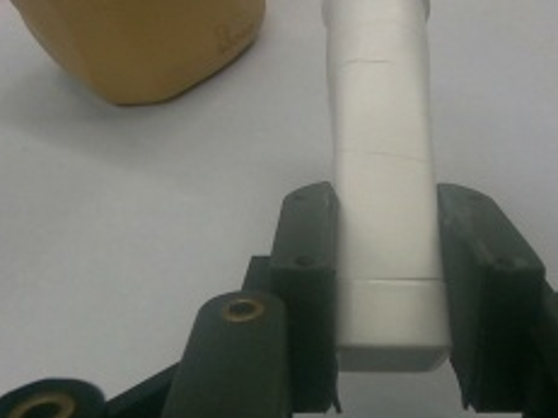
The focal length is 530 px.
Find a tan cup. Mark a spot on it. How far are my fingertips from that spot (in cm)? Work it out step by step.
Where the fingertips would meet: pixel (388, 262), depth ≈ 11.2 cm
Tan cup: pixel (143, 10), depth ≈ 16.1 cm
Ahead = object depth - fingertip depth = 16.1 - 11.2 = 4.9 cm
Right of the fingertips ≈ -7.1 cm
Down from the fingertips ≈ -7.4 cm
Straight-line distance = √(ahead² + right² + down²) = √(4.9² + (-7.1)² + (-7.4)²) = 11.4 cm
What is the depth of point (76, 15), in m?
0.16
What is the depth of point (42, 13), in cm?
16.1
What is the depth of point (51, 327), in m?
0.14
